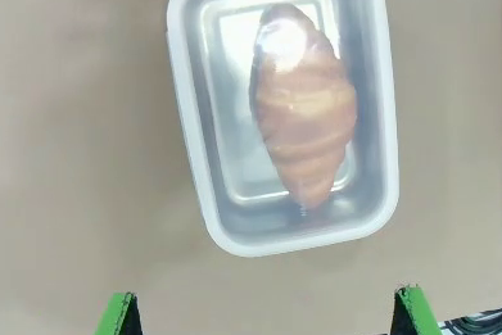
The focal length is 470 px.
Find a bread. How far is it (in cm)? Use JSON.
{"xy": [301, 93], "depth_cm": 29.3}
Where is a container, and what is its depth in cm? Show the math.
Position in the image: (247, 19)
Edge pixels: (182, 118), (392, 86)
Size in pixels = √((392 − 182)² + (118 − 86)²) = 212 px
Actual size ≈ 13.7 cm
Depth = focal length × actual size ÷ size in pixels = 470 × 13.7 ÷ 212 = 30.4 cm
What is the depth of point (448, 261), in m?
0.40
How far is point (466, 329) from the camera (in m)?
0.61
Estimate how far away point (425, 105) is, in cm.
35.1
